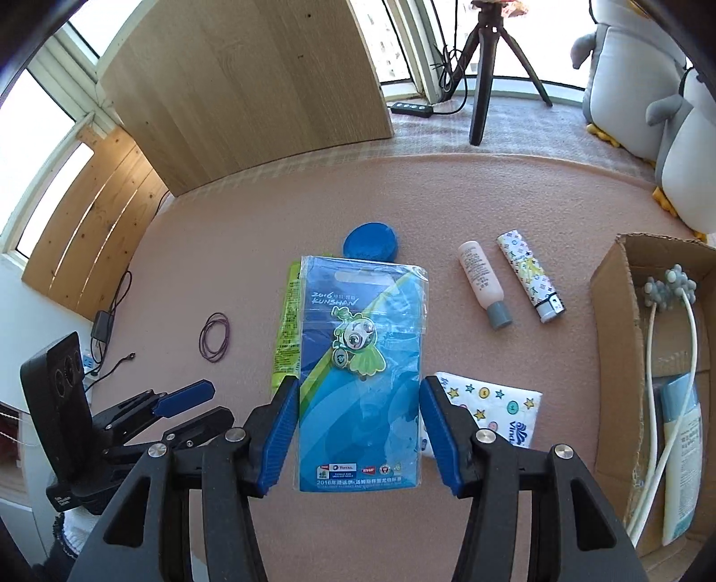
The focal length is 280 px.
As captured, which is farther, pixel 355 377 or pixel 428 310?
pixel 428 310

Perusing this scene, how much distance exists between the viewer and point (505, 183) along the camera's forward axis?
234 mm

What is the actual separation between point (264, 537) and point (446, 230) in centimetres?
33.0

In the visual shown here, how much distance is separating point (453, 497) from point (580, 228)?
0.251 meters

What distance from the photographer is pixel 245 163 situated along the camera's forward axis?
41.8 centimetres

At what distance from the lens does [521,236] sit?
0.204 m

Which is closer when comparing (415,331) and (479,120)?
(415,331)

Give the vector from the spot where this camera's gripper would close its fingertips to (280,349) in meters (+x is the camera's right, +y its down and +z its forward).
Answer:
(-0.069, -0.003, 0.103)

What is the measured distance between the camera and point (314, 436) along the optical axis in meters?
0.108

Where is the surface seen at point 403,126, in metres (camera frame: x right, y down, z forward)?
(0.062, -0.260, 0.324)

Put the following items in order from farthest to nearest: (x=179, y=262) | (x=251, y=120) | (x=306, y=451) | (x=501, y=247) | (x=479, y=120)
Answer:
(x=179, y=262), (x=251, y=120), (x=479, y=120), (x=501, y=247), (x=306, y=451)

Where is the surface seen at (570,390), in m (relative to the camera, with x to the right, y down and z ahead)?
(0.152, 0.057, 0.150)

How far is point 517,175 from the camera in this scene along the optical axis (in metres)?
0.232

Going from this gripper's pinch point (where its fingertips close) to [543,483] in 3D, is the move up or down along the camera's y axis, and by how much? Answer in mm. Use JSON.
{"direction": "down", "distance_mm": 18}

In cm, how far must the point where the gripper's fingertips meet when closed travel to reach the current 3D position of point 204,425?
11.7

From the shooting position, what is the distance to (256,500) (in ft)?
0.640

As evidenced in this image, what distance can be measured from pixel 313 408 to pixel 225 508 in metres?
0.065

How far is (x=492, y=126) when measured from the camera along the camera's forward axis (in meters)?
0.277

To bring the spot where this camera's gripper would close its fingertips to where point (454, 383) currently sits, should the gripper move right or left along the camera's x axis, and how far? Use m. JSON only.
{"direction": "right", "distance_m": 0.058}

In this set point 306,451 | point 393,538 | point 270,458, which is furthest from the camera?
point 393,538

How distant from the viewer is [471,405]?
0.496ft

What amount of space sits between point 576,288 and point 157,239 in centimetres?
71.1

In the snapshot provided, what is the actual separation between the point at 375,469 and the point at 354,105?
38.7 centimetres

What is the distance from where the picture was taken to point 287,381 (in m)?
0.111

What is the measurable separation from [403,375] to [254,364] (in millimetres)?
184

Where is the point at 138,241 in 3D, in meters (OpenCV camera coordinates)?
(-0.566, -0.177, 0.525)

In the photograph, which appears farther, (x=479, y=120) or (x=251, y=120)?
(x=251, y=120)
